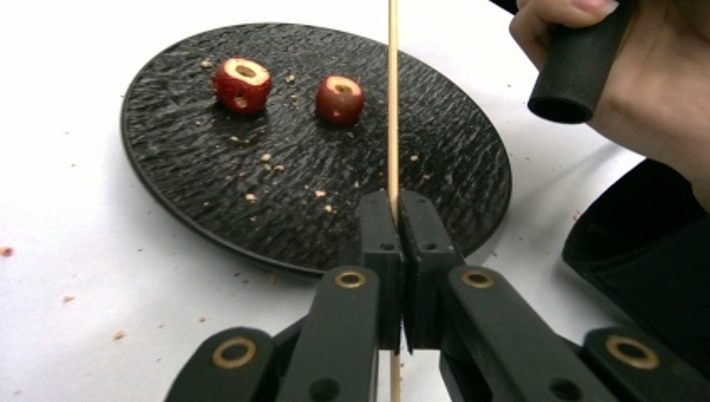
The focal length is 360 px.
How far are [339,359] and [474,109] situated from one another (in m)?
0.23

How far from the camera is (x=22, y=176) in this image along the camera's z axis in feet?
0.51

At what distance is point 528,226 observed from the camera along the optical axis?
0.21m

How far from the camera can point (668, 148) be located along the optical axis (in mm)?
132

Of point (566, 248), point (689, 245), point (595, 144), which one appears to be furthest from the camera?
point (595, 144)

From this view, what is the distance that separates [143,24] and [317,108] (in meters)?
0.15

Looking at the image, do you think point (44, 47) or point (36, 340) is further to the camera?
point (44, 47)

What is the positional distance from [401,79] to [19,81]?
8.84 inches

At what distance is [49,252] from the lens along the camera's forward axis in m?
0.14

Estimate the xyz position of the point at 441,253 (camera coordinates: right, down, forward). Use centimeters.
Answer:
(1.8, 1.1, 7.6)

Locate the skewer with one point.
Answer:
[394, 101]

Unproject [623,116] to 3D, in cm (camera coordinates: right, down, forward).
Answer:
(10.2, -3.2, 13.5)

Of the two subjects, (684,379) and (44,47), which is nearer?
(684,379)

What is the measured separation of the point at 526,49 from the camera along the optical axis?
157 millimetres

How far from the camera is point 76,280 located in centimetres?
13.4

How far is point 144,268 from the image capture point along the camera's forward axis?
14.3cm

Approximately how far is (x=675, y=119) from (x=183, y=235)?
7.70 inches

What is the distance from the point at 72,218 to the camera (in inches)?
5.89
